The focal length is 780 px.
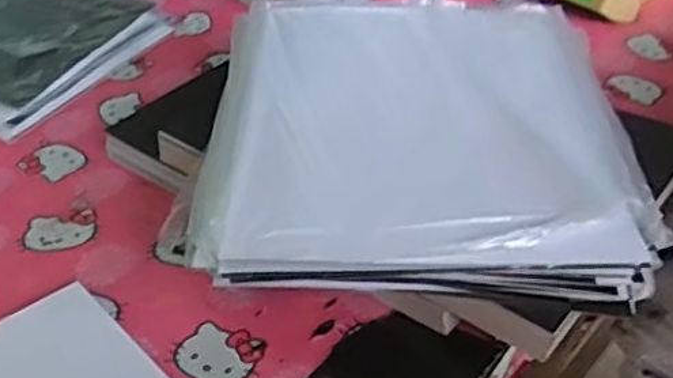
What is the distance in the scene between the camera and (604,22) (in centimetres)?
139.3

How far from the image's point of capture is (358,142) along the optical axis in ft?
2.83

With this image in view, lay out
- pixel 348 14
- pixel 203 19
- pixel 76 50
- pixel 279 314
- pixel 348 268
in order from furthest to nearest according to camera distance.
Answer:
pixel 203 19 > pixel 76 50 > pixel 348 14 > pixel 279 314 > pixel 348 268

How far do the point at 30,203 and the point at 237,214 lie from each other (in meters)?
0.34

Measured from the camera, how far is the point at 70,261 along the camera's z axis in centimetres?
86.9

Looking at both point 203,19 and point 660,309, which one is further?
point 203,19

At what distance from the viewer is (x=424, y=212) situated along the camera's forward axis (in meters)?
0.77

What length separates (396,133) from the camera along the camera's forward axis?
88.1 cm

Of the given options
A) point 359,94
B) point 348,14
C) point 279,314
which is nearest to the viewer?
point 279,314

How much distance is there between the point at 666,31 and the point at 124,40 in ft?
3.14

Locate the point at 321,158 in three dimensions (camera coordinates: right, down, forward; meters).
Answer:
(-0.017, -0.032, 0.836)

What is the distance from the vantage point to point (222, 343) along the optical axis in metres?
0.77

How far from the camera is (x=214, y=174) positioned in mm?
813

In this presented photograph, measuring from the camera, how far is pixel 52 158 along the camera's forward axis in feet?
3.38

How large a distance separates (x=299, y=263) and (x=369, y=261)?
65 mm

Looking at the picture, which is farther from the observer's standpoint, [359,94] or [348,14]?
[348,14]

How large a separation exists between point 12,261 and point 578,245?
609 millimetres

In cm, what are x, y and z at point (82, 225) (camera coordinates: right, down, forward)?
(-30.6, 4.3, 91.5)

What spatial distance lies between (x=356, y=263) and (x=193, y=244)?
163 millimetres

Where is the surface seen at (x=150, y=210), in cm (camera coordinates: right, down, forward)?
(-23.1, 2.6, 95.1)

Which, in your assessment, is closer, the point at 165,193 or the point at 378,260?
the point at 378,260

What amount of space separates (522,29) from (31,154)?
673 millimetres

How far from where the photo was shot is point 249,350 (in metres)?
0.77
